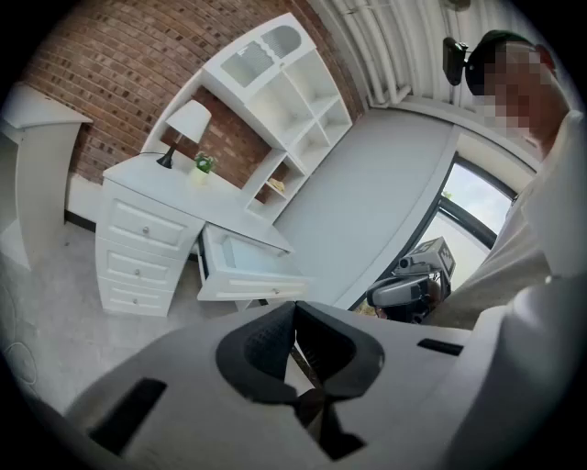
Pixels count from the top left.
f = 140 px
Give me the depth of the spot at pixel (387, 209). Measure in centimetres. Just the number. 95.9
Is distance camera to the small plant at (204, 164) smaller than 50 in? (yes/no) yes
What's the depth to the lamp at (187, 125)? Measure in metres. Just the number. 0.454
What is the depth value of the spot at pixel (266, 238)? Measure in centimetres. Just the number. 78.4
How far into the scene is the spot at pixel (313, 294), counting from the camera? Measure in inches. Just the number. 43.4
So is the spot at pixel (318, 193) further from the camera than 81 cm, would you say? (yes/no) yes
